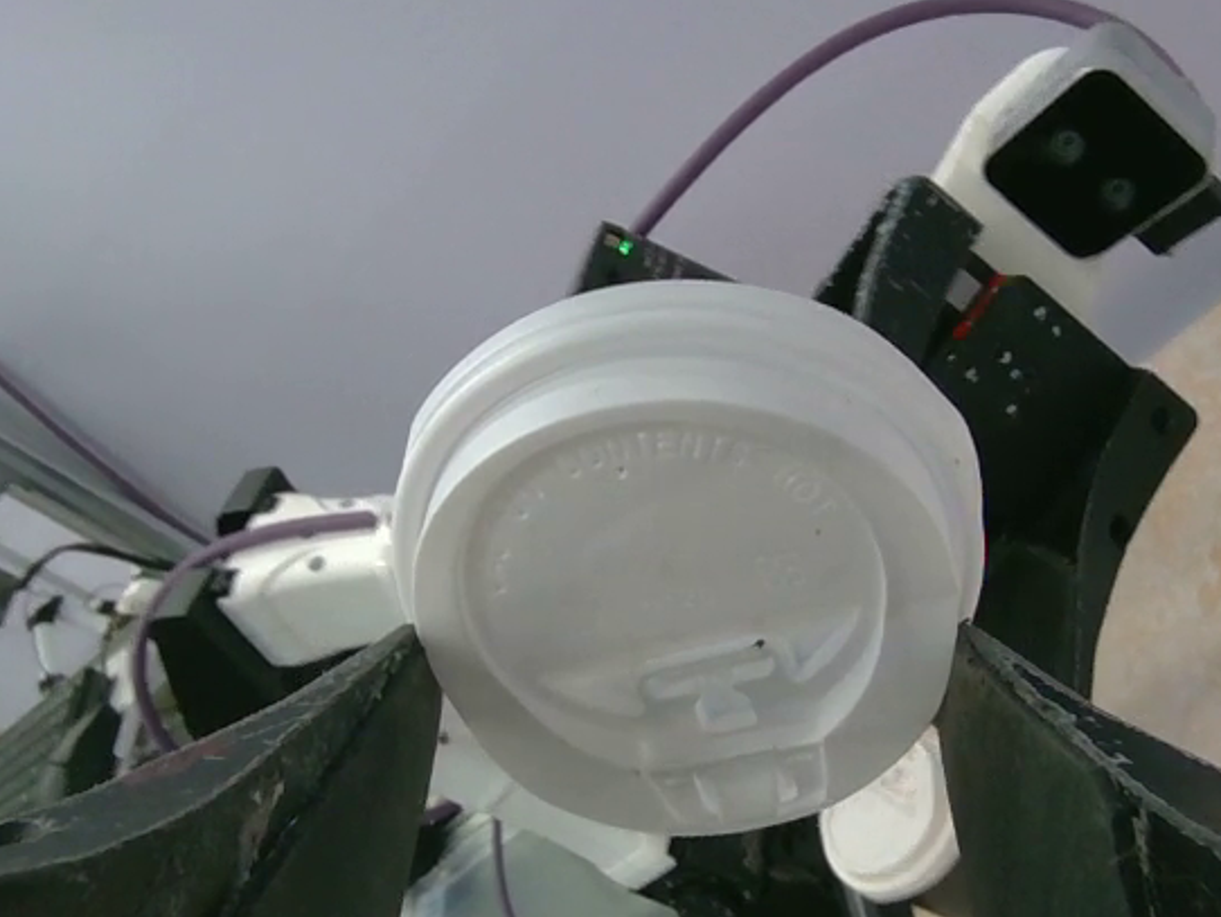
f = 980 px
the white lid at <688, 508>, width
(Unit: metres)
0.081 m
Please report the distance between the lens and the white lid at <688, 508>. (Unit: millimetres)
126 mm
